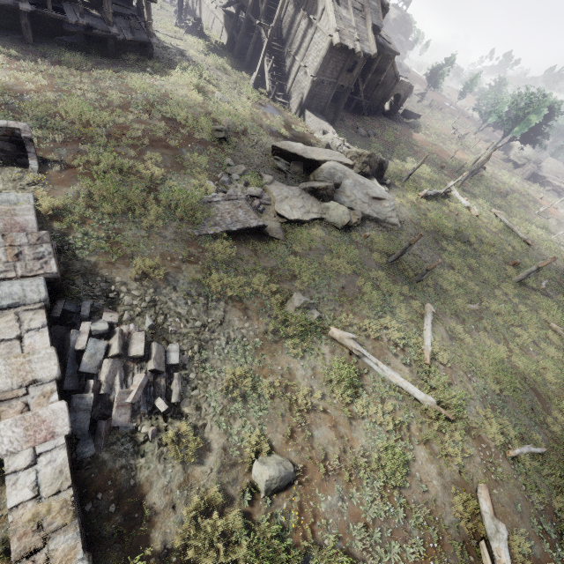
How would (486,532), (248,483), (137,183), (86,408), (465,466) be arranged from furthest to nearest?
(137,183) → (465,466) → (486,532) → (248,483) → (86,408)

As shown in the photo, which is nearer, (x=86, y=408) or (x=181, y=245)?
(x=86, y=408)

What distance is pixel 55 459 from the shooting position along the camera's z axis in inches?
183

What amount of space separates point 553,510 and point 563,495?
1.03 metres

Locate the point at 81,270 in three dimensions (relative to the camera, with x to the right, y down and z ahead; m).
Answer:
(-5.42, -0.30, 7.62)

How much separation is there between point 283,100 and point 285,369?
27.4 metres

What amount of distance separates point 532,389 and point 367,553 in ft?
41.5

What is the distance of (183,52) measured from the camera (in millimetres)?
23453

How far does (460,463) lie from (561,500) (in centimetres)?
406

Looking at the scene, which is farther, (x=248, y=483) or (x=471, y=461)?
(x=471, y=461)

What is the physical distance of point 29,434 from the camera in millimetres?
4664

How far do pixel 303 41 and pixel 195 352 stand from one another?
29134 mm

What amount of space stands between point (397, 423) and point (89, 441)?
8.22 meters

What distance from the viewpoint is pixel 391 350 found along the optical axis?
1062cm

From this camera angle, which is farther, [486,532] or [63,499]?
[486,532]

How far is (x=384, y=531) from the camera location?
680 centimetres

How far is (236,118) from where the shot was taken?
1959 cm

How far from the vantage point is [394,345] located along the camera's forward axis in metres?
10.9

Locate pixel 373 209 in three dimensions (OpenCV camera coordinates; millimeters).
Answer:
(5928, -4725, 18328)

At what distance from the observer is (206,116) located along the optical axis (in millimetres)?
17359

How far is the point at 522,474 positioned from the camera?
9.29 metres

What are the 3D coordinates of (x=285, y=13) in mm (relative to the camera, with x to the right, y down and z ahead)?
(285, -24755, 26016)

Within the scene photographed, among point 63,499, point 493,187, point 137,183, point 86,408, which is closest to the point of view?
point 63,499
